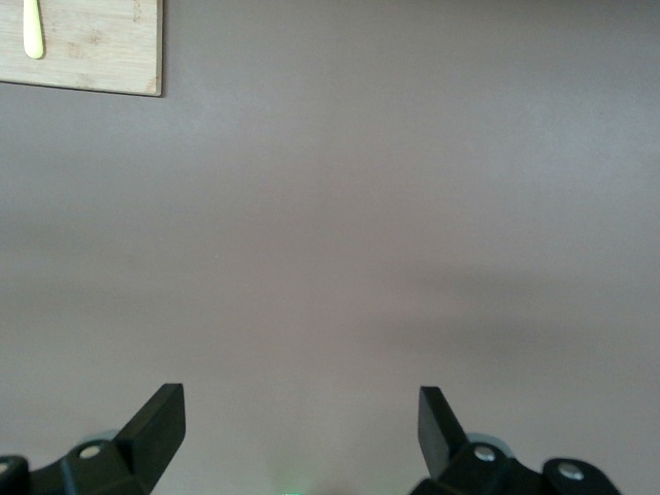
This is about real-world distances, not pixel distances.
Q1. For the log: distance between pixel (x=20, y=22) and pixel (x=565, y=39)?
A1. about 721mm

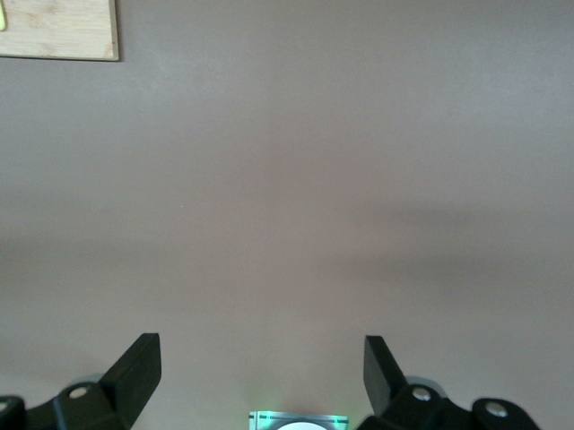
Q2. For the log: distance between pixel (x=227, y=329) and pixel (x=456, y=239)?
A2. about 428mm

